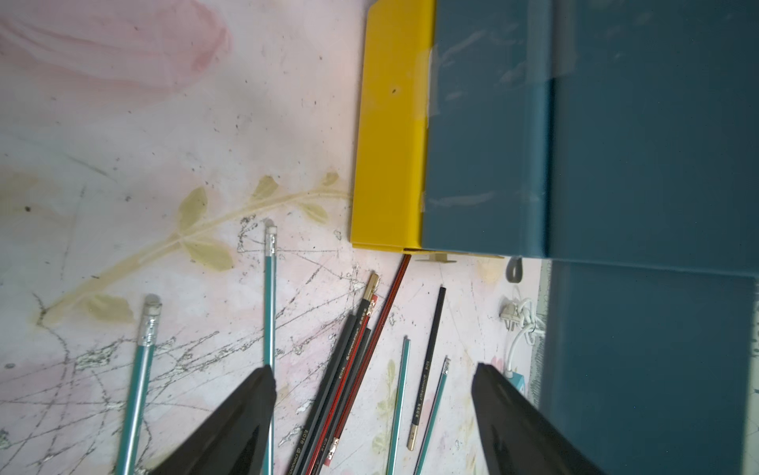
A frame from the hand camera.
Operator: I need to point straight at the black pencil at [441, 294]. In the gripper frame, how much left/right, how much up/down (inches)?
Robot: You'd move 3.5 in to the right and 5.5 in down.
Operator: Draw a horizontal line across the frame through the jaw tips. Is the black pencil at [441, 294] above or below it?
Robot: In the frame, the black pencil at [441, 294] is above the jaw tips.
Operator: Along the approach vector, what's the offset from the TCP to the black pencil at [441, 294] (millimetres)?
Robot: The black pencil at [441, 294]: 216 mm.
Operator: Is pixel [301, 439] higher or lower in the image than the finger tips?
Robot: Pixel [301, 439] is lower in the image.
